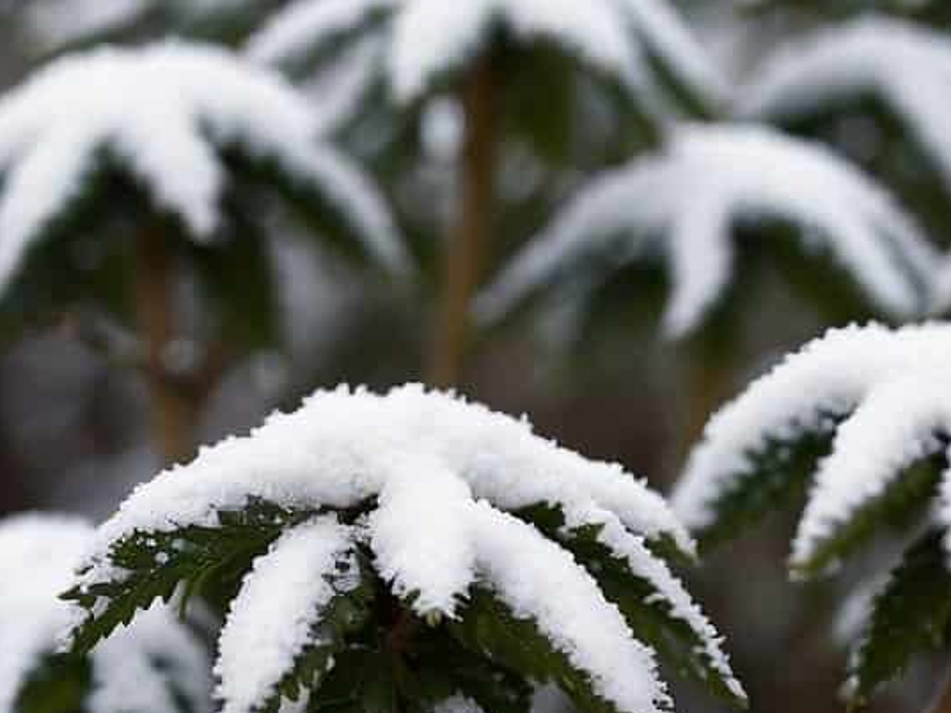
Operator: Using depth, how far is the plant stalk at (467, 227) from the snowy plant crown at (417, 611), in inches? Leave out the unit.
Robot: 17.4
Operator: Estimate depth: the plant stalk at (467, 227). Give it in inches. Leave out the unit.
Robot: 44.4
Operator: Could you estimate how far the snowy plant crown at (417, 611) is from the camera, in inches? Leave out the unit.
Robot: 27.6
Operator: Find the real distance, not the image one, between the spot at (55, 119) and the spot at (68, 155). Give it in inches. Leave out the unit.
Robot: 1.0
